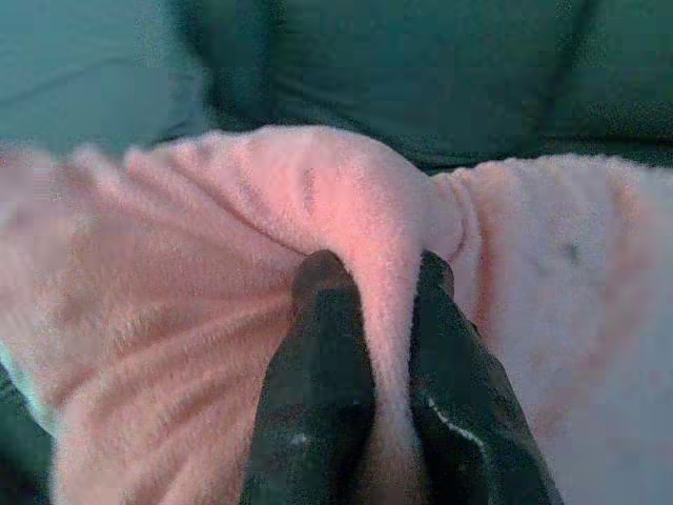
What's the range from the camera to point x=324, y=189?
roughly 98 millimeters
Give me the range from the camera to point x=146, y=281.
roughly 97 millimeters
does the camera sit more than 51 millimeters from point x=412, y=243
yes
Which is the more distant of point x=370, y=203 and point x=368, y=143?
point x=368, y=143
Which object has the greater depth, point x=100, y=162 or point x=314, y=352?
point x=100, y=162
